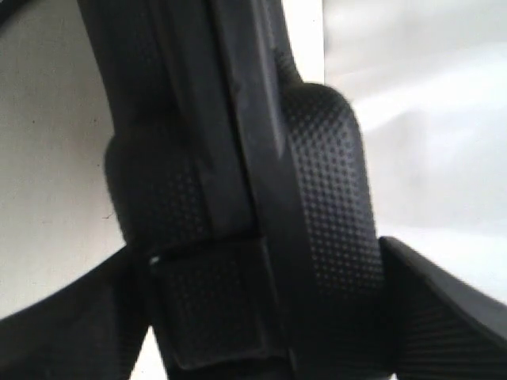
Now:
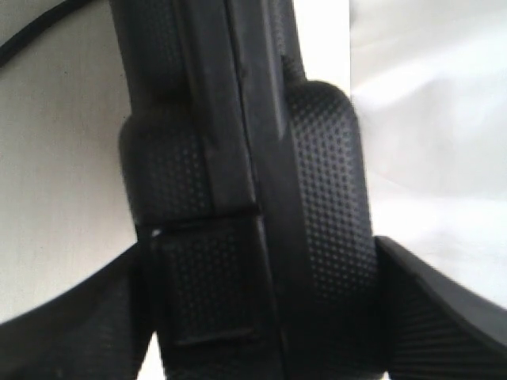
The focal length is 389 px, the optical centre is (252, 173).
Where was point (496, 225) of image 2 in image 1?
[470, 256]
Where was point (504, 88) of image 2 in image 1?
[475, 123]
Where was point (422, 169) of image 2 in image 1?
[398, 199]
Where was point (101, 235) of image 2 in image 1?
hidden
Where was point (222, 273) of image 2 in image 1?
moved
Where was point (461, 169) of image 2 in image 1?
[435, 200]
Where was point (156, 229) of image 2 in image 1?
moved
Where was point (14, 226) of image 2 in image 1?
out of view
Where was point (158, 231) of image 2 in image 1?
moved
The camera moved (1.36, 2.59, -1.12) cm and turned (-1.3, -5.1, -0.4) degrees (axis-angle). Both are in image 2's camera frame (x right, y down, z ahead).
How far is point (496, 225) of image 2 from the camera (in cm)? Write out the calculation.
Same point in image 1: (470, 256)
Lens distortion: small
Corrected for the turn = (470, 256) rotated by (1.3, 5.1, 0.4) degrees = (516, 253)
Disparity in y = 253 - 225 = 28 px
Pixels from centre = 253 - 173 = 80 px
Depth = (focal length × move down - pixels from centre × move ahead) / disparity = (389 × 2.59 - 80 × (-1.12)) / 28 = (1007.51 - (-89.6)) / 28 = 1097.11 / 28 = 39.2 cm
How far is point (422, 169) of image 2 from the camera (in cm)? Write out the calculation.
Same point in image 1: (398, 199)
Lens distortion: small
Corrected for the turn = (398, 199) rotated by (1.3, 5.1, 0.4) degrees = (439, 192)
Disparity in y = 192 - 169 = 23 px
Pixels from centre = 192 - 173 = 19 px
Depth = (focal length × move down - pixels from centre × move ahead) / disparity = (389 × 2.59 - 19 × (-1.12)) / 23 = (1007.51 - (-21.28)) / 23 = 1028.79 / 23 = 44.7 cm
